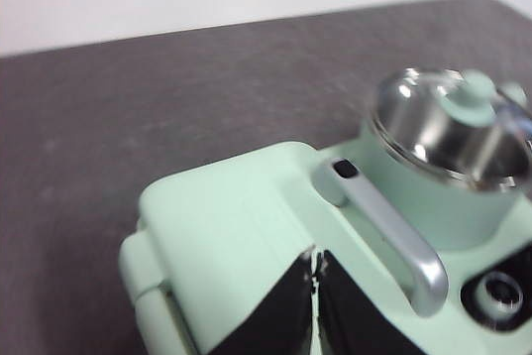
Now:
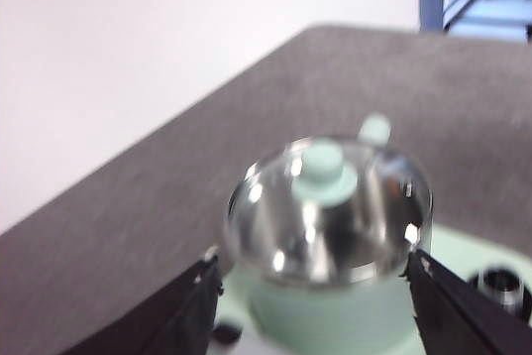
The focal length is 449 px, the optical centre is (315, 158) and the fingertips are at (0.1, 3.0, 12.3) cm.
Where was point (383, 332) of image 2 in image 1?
[454, 233]
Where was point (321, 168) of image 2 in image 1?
[471, 93]
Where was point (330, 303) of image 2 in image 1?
[429, 184]
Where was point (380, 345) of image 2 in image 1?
[447, 242]
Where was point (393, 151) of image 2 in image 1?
[529, 112]
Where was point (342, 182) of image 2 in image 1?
[480, 112]
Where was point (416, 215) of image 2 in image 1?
[520, 169]
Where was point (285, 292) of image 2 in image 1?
[400, 159]
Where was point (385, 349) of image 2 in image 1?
[448, 248]
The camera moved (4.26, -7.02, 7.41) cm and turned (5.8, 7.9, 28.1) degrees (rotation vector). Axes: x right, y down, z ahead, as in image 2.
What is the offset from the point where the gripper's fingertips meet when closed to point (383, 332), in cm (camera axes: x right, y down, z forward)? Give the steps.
Same point in image 1: (454, 233)
Lens distortion: small
Without the rotation = (454, 233) rotated by (-5.8, -7.9, -28.1) degrees = (421, 217)
Shift in y = 217 − 332 = -115 px
Pixels from centre = 217 − 158 = 59 px
Depth = (focal length × move down − pixels from centre × move ahead) / shift = (449 × (-7.02) − 59 × 7.41) / (-115) = (-3151.98 − 437.19) / (-115) = -3589.17 / (-115) = 31.2 cm
Right of the camera = (x − centre x) × depth / focal length = (383 − 315) × 31.2 / 449 = 4.7 cm
Down from the camera = (y − centre y) × depth / focal length = (332 − 158) × 31.2 / 449 = 12.1 cm
From the fingertips = (right, down, depth) − fingertips = (4.7, 12.1, 31.2) − (0.1, 3.0, 12.3) = (4.6, 9.1, 18.9) cm
Would the fingertips close on that exact spot? no
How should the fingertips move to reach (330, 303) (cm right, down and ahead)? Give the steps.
Same point in image 1: (429, 184)
Lens distortion: small
Without the rotation = (429, 184) rotated by (-5.8, -7.9, -28.1) degrees = (377, 186)
Shift in y = 186 − 303 = -117 px
Pixels from centre = 186 − 158 = 28 px
Depth = (focal length × move down − pixels from centre × move ahead) / shift = (449 × (-7.02) − 28 × 7.41) / (-117) = (-3151.98 − 207.48) / (-117) = -3359.46 / (-117) = 28.7 cm
Right of the camera = (x − centre x) × depth / focal length = (330 − 315) × 28.7 / 449 = 1.0 cm
Down from the camera = (y − centre y) × depth / focal length = (303 − 158) × 28.7 / 449 = 9.3 cm
From the fingertips = (right, down, depth) − fingertips = (1.0, 9.3, 28.7) − (0.1, 3.0, 12.3) = (0.9, 6.3, 16.4) cm
Would the fingertips close on that exact spot? no
